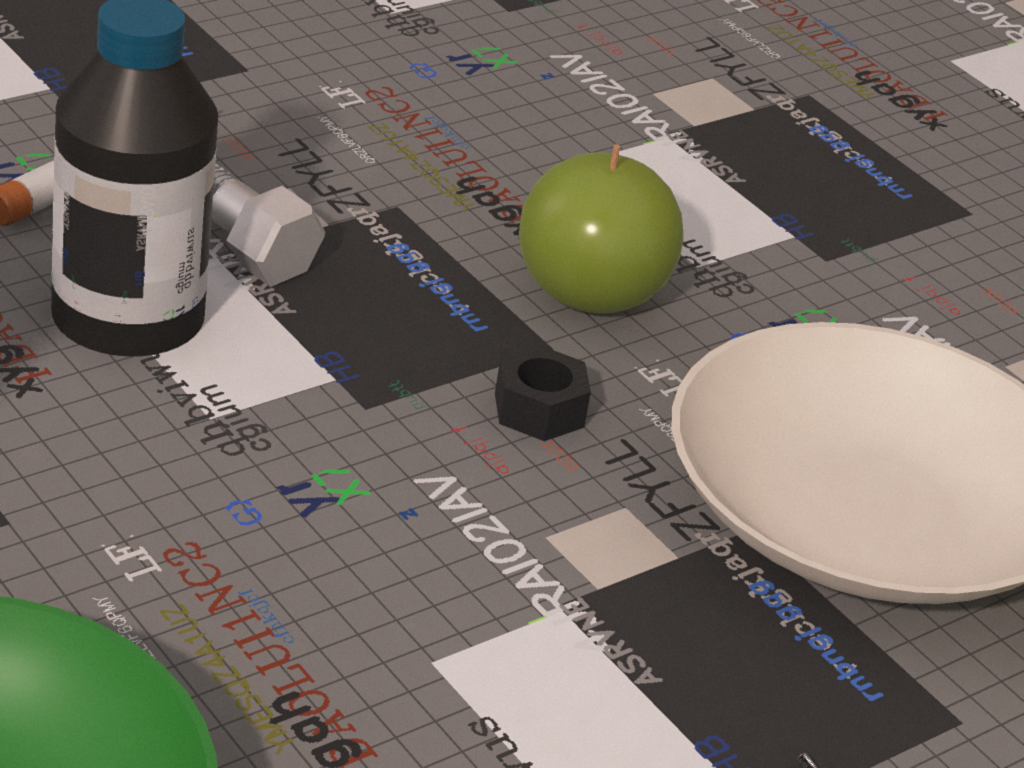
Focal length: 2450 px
1. With the gripper opened to 5 centimeters, will the nut fit between the fingers?
yes
2. Kindly provide the distance between the bottle near (x=133, y=188) and the nut near (x=542, y=393). I need it in centimeters. Round it. Number only.
16
